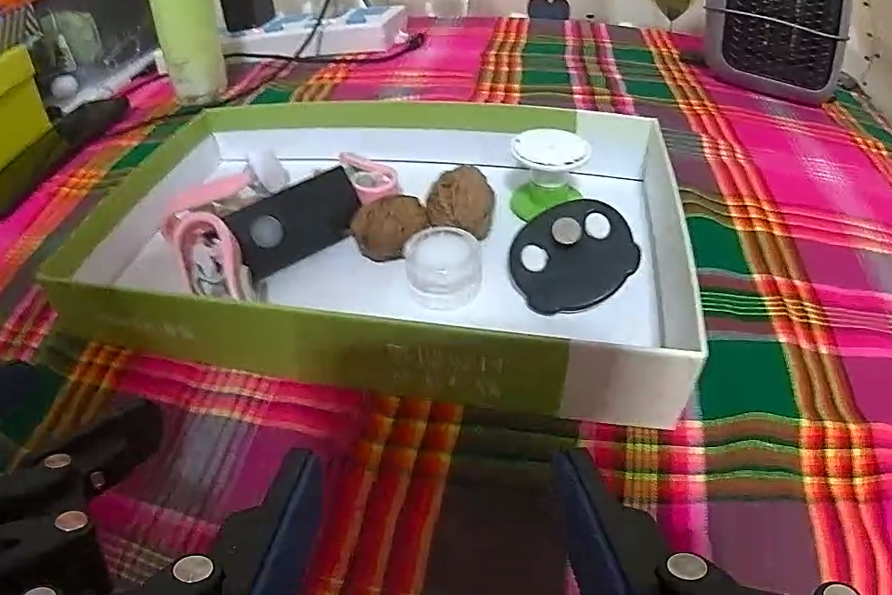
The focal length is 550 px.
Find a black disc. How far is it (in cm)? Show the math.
Location: (571, 257)
Opposite edges: (547, 207), (596, 305)
Size in the image = √((596 - 547)² + (305 - 207)²) = 110 px
True size ≈ 4.0 cm
Depth = focal length × true size / size in the image = 550 × 4.0 / 110 = 20.0 cm
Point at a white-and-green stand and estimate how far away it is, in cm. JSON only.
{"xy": [549, 168], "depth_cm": 20.6}
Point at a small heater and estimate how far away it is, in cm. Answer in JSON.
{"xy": [776, 17], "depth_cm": 29.7}
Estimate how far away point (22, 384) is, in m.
0.163
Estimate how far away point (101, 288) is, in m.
0.170
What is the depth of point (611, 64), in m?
0.384
